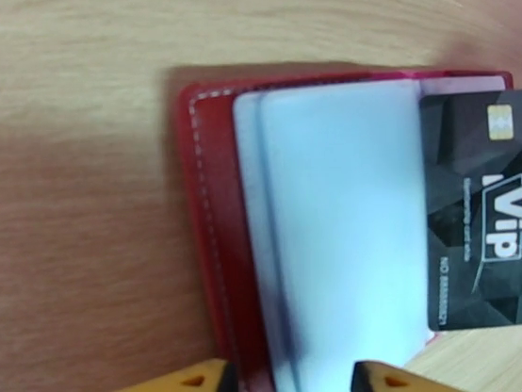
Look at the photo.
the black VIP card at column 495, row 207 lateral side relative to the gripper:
right
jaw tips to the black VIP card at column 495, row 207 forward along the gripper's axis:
4 centimetres
